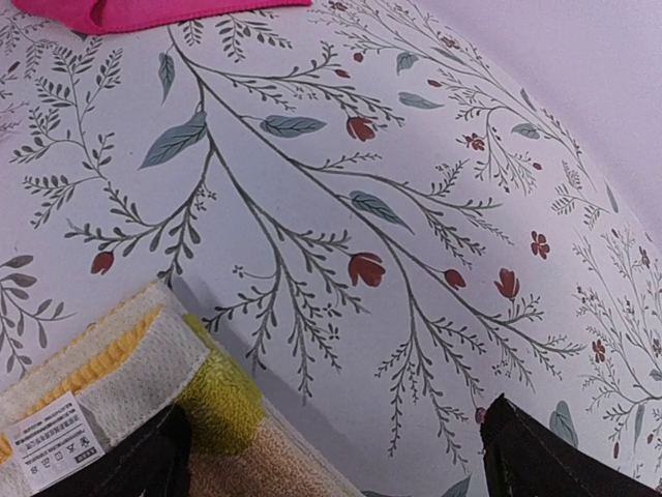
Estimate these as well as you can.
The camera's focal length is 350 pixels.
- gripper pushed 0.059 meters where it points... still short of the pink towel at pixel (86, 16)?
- Yep
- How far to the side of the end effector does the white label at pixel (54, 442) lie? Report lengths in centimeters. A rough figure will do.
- Left by 9 centimeters
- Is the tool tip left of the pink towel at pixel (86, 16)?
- Nope
